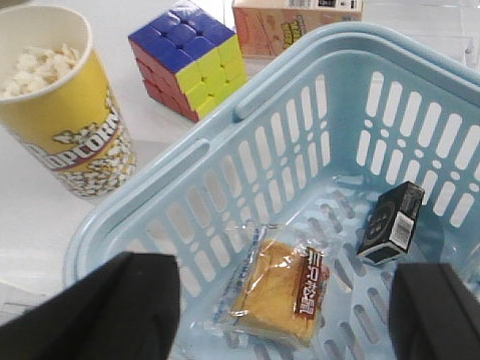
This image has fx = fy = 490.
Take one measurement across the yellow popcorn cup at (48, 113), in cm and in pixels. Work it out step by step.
True size ~ 20.0 cm
Endpoints: (10, 7), (79, 196)
Size in the image = sqrt((79 - 10)**2 + (196 - 7)**2) = 201 px
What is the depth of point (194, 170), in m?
0.36
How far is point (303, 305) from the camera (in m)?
0.41
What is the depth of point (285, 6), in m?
0.58
